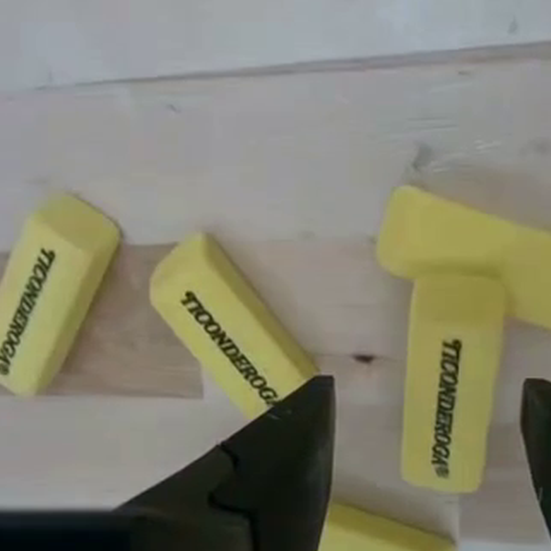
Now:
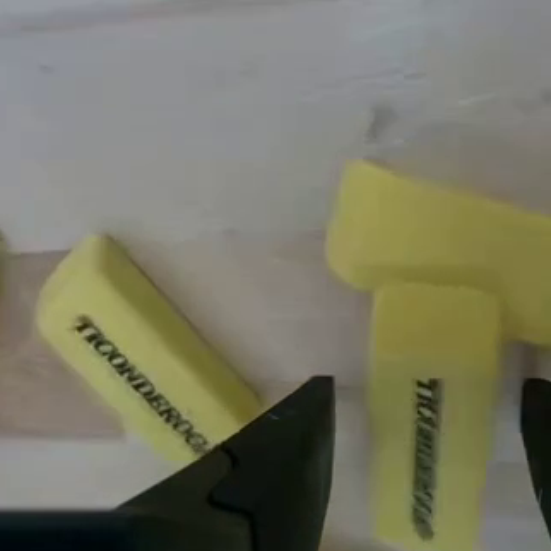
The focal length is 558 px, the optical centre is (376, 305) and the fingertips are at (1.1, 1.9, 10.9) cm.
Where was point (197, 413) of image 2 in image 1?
[270, 371]
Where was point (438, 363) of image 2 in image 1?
[459, 333]
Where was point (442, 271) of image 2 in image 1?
[463, 266]
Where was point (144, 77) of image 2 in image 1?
[248, 119]
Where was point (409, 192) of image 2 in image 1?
[441, 209]
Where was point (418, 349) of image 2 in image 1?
[445, 323]
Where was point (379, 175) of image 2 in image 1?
[419, 196]
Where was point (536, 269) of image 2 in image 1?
[531, 267]
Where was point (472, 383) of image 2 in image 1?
[483, 349]
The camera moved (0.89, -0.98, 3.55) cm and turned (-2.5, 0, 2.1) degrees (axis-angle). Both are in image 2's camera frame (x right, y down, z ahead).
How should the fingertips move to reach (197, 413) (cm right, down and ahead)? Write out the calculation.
In image 1: (270, 371)
Lens distortion: small
Without the rotation = (270, 371) rotated by (2.5, 0, -2.1) degrees = (272, 350)
Shift in x = 272 − 197 = 75 px
Pixels from centre = 272 − 376 = -104 px
Depth = (focal length × move right − pixels from centre × move ahead) ÷ shift = (558 × 0.89 − (-104) × 3.55) ÷ 75 = (496.62 − (-369.2)) ÷ 75 = 865.82 ÷ 75 = 11.5 cm
Right of the camera = (x − centre x) × depth ÷ focal length = (197 − 376) × 11.5 ÷ 558 = -3.7 cm
Down from the camera = (y − centre y) × depth ÷ focal length = (413 − 305) × 11.5 ÷ 558 = 2.2 cm
From the fingertips = (right, down, depth) − fingertips = (-3.7, 2.2, 11.5) − (1.1, 1.9, 10.9) = (-4.8, 0.3, 0.6) cm
Between the fingers? maybe
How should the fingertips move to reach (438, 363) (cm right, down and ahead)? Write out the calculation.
In image 1: (459, 333)
Lens distortion: small
Without the rotation = (459, 333) rotated by (2.5, 0, -2.1) degrees = (459, 306)
Shift in y = 306 − 363 = -57 px
Pixels from centre = 306 − 305 = 1 px
Depth = (focal length × move down − pixels from centre × move ahead) ÷ shift = (558 × (-0.98) − 1 × 3.55) ÷ (-57) = (-546.84 − 3.55) ÷ (-57) = -550.39 ÷ (-57) = 9.7 cm
Right of the camera = (x − centre x) × depth ÷ focal length = (438 − 376) × 9.7 ÷ 558 = 1.1 cm
Down from the camera = (y − centre y) × depth ÷ focal length = (363 − 305) × 9.7 ÷ 558 = 1.0 cm
From the fingertips = (right, down, depth) − fingertips = (1.1, 1.0, 9.7) − (1.1, 1.9, 10.9) = (0.0, -0.9, -1.2) cm
Between the fingers? maybe
